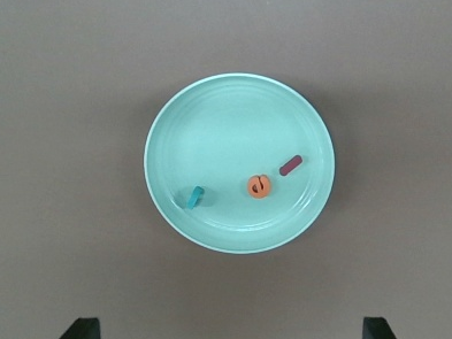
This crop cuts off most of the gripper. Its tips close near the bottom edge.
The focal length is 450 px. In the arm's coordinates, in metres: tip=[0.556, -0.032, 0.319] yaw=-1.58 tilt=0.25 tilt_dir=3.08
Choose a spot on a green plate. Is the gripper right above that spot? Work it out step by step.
Green plate: at (224, 120)
Spot straight below the gripper: (254, 116)
Offset right in the image ≈ -0.032 m
Offset up in the image ≈ -0.003 m
Image right, in the arm's axes = (cos(yaw), sin(yaw)) = (cos(-1.58), sin(-1.58)) = (-0.009, -1.000)
Image up, in the arm's axes = (-sin(yaw), cos(yaw)) = (1.000, -0.009)
Move = offset right × image right + offset up × image up = -0.032 × (-0.009, -1.000) + (-0.003) × (1.000, -0.009) = (-0.003, 0.032) m
Goal = tip + move = (0.556, -0.032) + (-0.003, 0.032) = (0.553, 0.000) m
Distance to move = √((-0.003)² + 0.032²) = 0.032 m
Lined up (within 0.02 m)? 0.032 ≥ 0.02, so no
